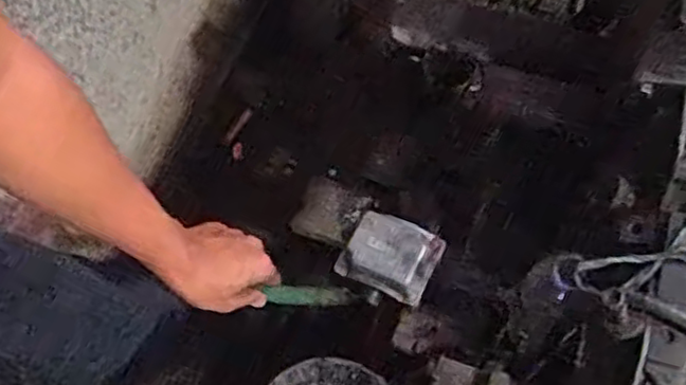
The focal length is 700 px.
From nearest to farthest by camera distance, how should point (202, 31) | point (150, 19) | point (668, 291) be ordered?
point (668, 291) < point (150, 19) < point (202, 31)

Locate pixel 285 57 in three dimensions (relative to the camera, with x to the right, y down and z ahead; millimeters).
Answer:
(-129, -303, 1578)

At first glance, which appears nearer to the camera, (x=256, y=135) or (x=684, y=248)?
(x=684, y=248)

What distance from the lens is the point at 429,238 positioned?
2.178 feet

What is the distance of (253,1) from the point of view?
1.566m

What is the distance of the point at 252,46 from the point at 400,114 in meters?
0.363

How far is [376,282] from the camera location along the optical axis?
64.7cm

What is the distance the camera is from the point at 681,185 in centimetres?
52.4

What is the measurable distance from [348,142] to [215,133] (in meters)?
0.289

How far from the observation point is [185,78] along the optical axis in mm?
1448

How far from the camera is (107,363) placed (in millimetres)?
809

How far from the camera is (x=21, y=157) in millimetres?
424

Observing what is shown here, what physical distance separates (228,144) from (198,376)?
1.692ft

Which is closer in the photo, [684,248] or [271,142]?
[684,248]

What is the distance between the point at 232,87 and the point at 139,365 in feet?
2.078

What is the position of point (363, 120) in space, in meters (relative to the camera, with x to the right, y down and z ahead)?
(0.045, -0.159, 1.544)

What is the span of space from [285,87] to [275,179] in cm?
21.3

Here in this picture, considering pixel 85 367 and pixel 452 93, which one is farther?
pixel 452 93

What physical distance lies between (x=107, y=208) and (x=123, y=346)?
395 millimetres

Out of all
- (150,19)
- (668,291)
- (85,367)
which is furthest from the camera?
(150,19)

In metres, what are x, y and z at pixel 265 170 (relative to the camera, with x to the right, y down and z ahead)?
(-0.168, -0.047, 1.521)

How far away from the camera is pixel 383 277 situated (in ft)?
2.101

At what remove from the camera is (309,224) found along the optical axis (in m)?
1.187
